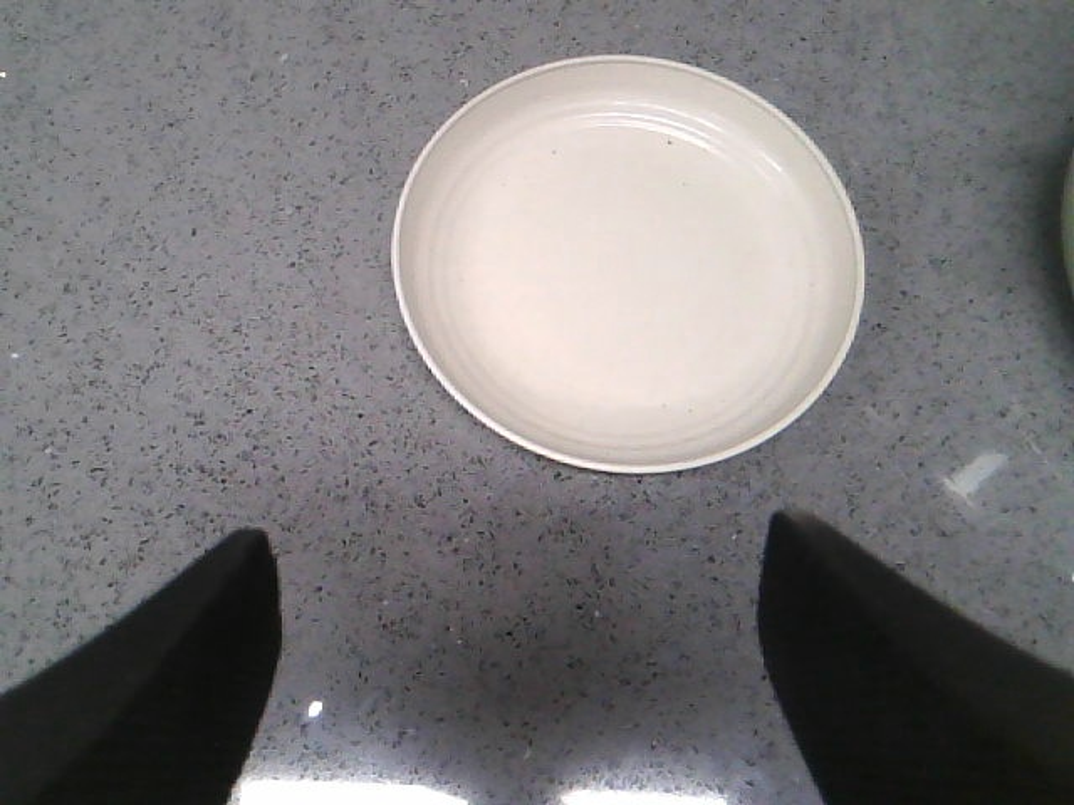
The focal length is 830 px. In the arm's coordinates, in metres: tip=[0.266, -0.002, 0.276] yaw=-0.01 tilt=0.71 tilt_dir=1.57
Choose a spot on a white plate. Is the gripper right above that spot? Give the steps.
White plate: at (628, 264)
Going straight down, the gripper lands at: (506, 629)
Error right in the picture ≈ 0.051 m
Error up in the picture ≈ 0.154 m
Picture right, in the arm's axes = (cos(yaw), sin(yaw)) = (cos(-0.01), sin(-0.01)) = (1.000, -0.010)
Picture up, in the arm's axes = (-sin(yaw), cos(yaw)) = (0.010, 1.000)
Move = error right * picture right + error up * picture up = 0.051 * (1.000, -0.010) + 0.154 * (0.010, 1.000) = (0.053, 0.153) m
Target = tip + move = (0.266, -0.002) + (0.053, 0.153) = (0.319, 0.151) m
Length of the move = sqrt(0.053^2 + 0.153^2) = 0.162 m
Lined up (within 0.02 m)? 0.162 >= 0.02, so no
